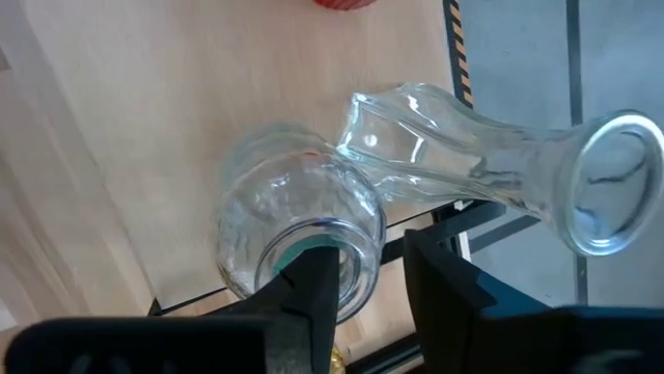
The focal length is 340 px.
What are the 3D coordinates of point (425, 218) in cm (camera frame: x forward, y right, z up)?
(21.3, 5.5, -2.0)

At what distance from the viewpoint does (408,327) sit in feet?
1.41

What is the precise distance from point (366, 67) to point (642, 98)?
2250 mm

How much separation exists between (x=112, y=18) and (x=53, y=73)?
0.03 metres

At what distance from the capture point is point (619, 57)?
1.62 metres

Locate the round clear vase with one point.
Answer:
(296,239)

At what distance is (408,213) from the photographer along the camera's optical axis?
0.684ft

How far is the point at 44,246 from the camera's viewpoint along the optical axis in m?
0.28

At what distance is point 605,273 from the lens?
2.01 meters

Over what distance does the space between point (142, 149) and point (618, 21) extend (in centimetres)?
212.5

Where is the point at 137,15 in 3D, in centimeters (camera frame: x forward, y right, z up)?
(14.6, -8.8, 7.5)

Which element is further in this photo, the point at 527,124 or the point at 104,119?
the point at 527,124

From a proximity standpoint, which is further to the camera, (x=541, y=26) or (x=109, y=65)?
(x=541, y=26)

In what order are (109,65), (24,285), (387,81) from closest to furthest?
(109,65) → (387,81) → (24,285)

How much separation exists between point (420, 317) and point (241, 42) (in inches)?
5.71

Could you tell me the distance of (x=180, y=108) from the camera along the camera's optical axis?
0.16 m

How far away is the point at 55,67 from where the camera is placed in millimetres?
141

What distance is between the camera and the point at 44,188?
0.891ft
